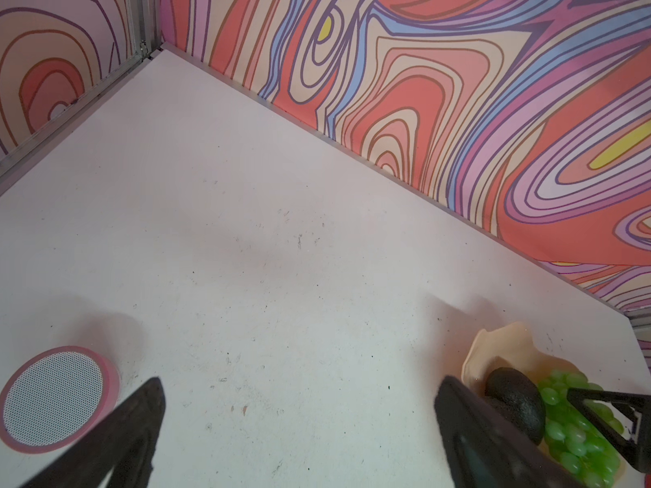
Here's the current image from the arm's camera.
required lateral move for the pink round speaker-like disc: left
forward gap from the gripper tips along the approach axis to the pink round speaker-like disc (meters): 0.064
